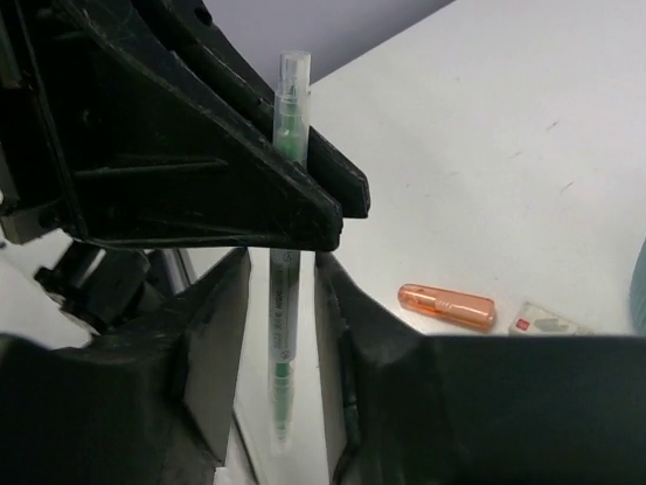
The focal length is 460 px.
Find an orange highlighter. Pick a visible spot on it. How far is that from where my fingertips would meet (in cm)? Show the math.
Where the fingertips would meet: pixel (279, 260), depth: about 14.9 cm
Orange highlighter: pixel (470, 310), depth: about 39.1 cm
Ahead = object depth - fingertip depth = 39.1 - 14.9 = 24.2 cm
Right of the fingertips: about 15.4 cm
Down from the fingertips: about 7.4 cm
Distance = sqrt(ahead^2 + right^2 + down^2) = sqrt(24.2^2 + 15.4^2 + 7.4^2) = 29.6 cm
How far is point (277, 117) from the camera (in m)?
0.122
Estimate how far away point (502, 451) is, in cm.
2.9
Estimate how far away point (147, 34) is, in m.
0.125
